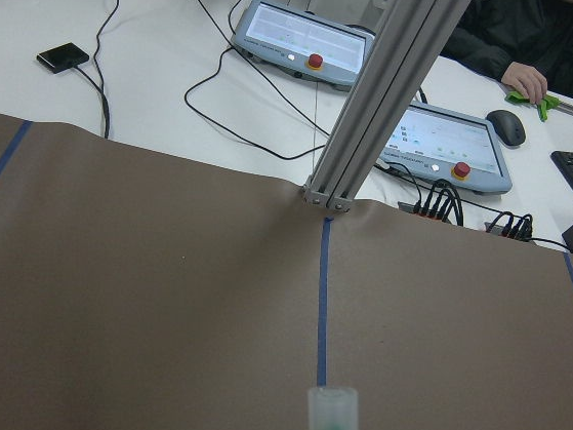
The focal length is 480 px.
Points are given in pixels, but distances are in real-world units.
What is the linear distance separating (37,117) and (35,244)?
33.4cm

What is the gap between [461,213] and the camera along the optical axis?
0.73m

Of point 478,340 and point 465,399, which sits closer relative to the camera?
point 465,399

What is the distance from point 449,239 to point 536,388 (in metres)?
0.22

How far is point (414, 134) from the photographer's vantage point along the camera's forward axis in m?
0.96

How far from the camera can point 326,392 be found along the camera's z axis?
0.14 m

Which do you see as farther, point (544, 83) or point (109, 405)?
point (544, 83)

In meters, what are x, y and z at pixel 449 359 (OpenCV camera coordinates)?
(0.195, 0.173, 0.560)

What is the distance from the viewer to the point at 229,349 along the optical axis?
49.7cm

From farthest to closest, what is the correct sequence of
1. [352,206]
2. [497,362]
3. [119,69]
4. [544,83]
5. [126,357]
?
[544,83] → [119,69] → [352,206] → [497,362] → [126,357]

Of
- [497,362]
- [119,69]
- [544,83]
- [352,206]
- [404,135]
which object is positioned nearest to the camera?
[497,362]

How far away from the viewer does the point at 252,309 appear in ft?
1.75

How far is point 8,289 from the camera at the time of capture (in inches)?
18.75

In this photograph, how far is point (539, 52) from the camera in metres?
1.41

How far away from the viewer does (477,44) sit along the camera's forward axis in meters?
1.26

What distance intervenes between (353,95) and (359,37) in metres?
0.68

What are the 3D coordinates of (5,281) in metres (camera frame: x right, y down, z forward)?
(-0.280, 0.067, 0.480)

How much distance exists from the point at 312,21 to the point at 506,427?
0.94m

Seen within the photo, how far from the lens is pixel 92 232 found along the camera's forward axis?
54.0 centimetres

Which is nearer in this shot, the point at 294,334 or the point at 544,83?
the point at 294,334

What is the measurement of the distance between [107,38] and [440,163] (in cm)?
68.5

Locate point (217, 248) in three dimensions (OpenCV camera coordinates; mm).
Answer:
(-82, 40, 570)

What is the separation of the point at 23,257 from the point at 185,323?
0.594 feet
